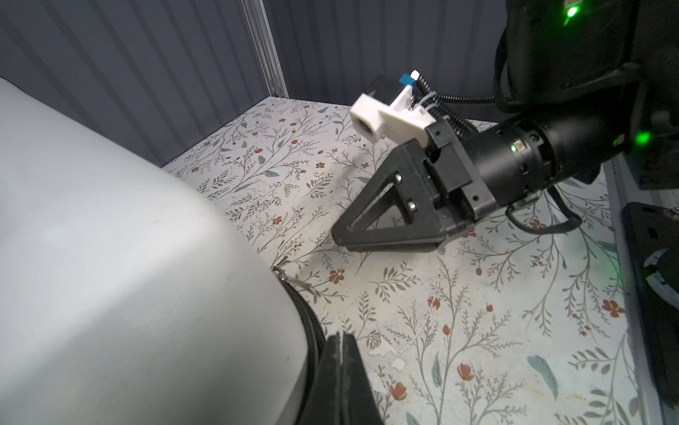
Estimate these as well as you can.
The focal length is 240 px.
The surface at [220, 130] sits 57.0cm from the camera.
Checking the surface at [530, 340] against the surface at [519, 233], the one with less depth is the surface at [530, 340].
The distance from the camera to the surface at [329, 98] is 66.3cm.
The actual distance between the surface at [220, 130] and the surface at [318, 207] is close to 37.9cm.
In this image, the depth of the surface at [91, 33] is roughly 39.2cm.
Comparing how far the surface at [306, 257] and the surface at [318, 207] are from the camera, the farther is the surface at [318, 207].
